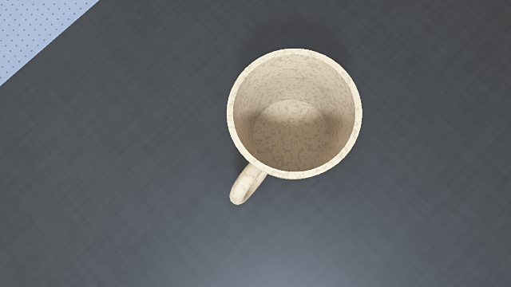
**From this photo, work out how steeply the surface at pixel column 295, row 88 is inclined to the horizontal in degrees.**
84

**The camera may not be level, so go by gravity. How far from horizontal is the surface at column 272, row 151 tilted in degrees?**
0

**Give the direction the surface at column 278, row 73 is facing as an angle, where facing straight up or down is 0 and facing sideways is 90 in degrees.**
85

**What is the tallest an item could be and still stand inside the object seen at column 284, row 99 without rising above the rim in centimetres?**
7.3

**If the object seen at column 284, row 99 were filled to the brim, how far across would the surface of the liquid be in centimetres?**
7.5

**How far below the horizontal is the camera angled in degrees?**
78

